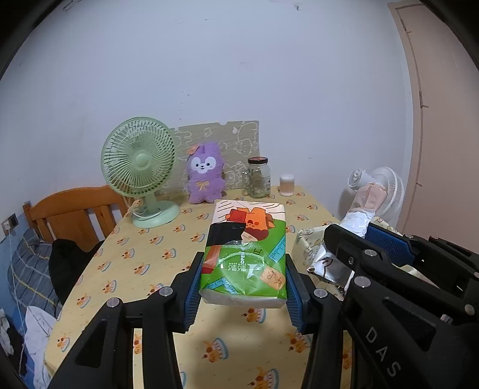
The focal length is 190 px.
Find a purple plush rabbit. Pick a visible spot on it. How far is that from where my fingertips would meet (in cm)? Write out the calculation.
Where the fingertips would meet: pixel (241, 257), depth ≈ 13.1 cm
Purple plush rabbit: pixel (207, 184), depth ≈ 62.7 cm
Forward = object depth − fingertip depth = 62.7 − 13.1 = 49.6 cm
Right of the fingertips ≈ -11.9 cm
Down from the fingertips ≈ -12.1 cm
Straight-line distance = √(forward² + right² + down²) = √(49.6² + (-11.9)² + (-12.1)²) = 52.4 cm
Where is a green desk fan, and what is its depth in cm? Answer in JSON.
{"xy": [138, 150], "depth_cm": 39.5}
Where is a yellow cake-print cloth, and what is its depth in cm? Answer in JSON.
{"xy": [232, 347], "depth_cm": 20.3}
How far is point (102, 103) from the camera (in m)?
0.510
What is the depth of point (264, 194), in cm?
67.5
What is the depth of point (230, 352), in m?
0.197
